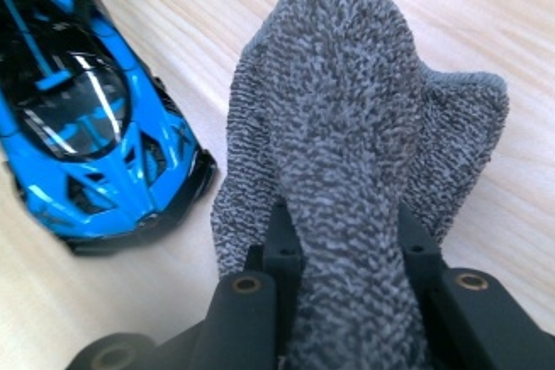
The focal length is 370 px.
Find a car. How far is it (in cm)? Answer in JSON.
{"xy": [112, 167], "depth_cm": 13.8}
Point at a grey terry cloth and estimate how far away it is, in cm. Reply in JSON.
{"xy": [365, 131], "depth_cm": 8.1}
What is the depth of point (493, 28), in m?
0.191
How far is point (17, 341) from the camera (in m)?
0.136
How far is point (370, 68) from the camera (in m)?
0.081
